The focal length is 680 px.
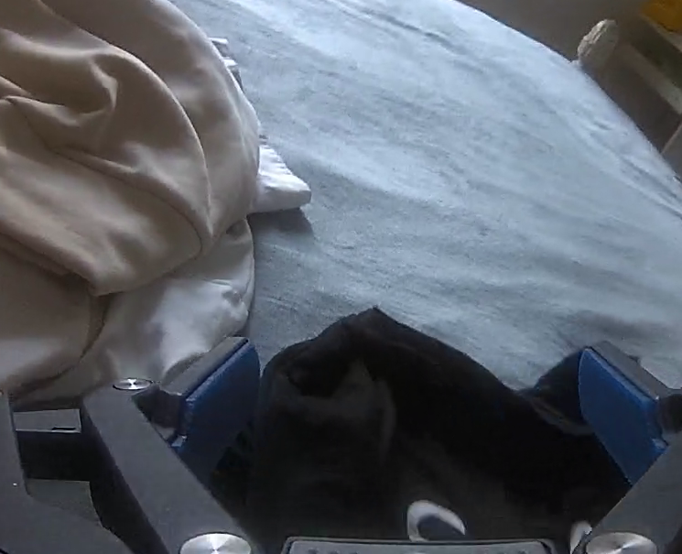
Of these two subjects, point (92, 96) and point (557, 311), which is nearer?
point (92, 96)

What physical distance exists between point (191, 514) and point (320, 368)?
31.2 centimetres

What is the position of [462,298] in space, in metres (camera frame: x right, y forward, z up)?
(0.097, 0.545, -0.018)

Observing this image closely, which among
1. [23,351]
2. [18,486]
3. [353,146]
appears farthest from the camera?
[353,146]

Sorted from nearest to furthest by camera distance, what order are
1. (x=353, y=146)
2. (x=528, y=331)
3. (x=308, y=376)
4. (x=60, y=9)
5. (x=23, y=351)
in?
(x=23, y=351) < (x=308, y=376) < (x=60, y=9) < (x=528, y=331) < (x=353, y=146)

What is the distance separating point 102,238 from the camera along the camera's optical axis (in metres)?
0.355

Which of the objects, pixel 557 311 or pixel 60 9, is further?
pixel 557 311

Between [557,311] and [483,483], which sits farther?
[557,311]

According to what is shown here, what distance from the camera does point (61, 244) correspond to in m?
0.338

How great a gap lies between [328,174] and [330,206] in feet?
0.156

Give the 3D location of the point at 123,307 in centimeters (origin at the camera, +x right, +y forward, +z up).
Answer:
(-11.6, 35.2, -1.8)

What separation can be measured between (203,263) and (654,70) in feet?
6.324

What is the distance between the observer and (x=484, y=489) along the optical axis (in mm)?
390

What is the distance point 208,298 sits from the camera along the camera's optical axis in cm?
38.9

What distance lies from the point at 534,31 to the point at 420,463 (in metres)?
2.002

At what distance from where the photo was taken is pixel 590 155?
993 mm

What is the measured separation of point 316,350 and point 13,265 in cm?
17.4

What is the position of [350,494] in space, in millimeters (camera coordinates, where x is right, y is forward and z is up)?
(3, 318, -104)

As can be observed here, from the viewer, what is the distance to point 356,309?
479 mm

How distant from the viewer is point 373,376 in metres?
0.400

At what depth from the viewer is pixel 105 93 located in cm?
41.4

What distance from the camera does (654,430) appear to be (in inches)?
3.67

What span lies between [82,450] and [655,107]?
2.102m
